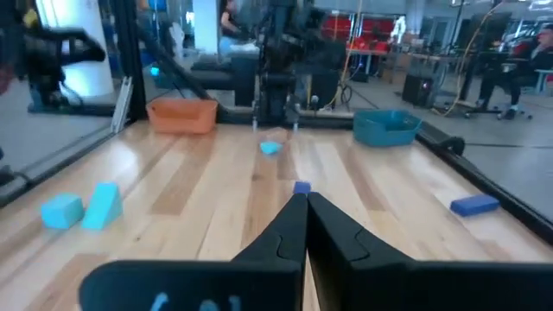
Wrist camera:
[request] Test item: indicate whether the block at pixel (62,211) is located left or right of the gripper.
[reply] left
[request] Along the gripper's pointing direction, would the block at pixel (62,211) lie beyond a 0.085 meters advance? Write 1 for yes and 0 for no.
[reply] 1
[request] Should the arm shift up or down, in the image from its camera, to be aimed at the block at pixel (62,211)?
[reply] down
